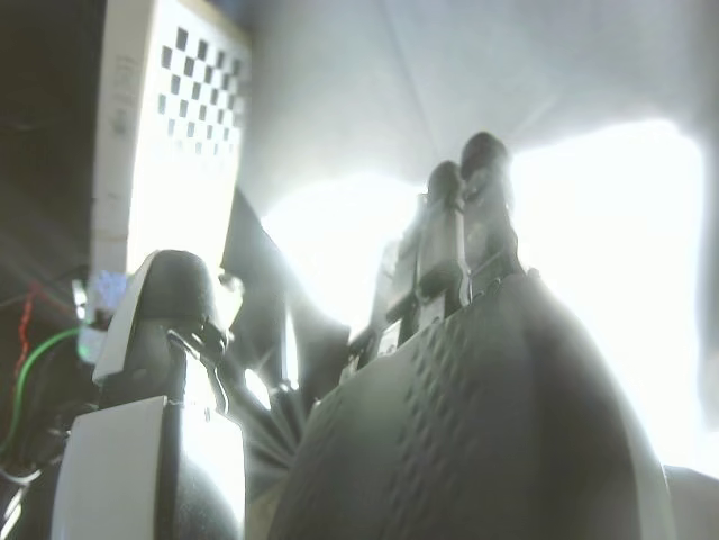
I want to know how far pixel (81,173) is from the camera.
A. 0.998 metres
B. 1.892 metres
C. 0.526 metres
C
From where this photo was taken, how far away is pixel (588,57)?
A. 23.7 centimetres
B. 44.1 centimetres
A
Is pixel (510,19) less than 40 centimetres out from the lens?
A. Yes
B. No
A
